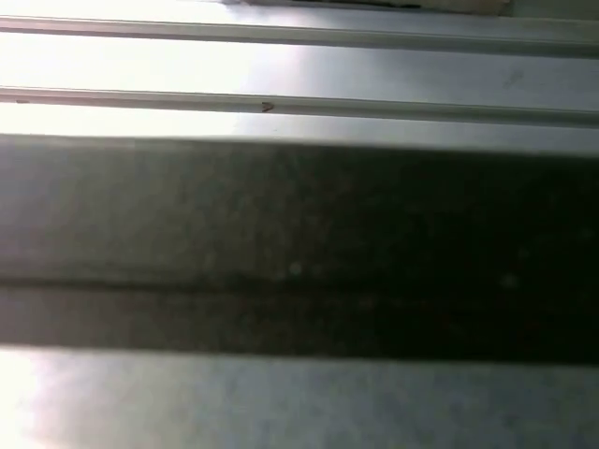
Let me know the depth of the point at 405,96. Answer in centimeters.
20.0
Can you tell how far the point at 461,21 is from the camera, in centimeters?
20.2
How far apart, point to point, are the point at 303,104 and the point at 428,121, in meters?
0.068
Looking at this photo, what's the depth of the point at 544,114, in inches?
7.8
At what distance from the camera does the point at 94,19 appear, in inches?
8.0
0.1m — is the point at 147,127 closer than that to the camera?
No.
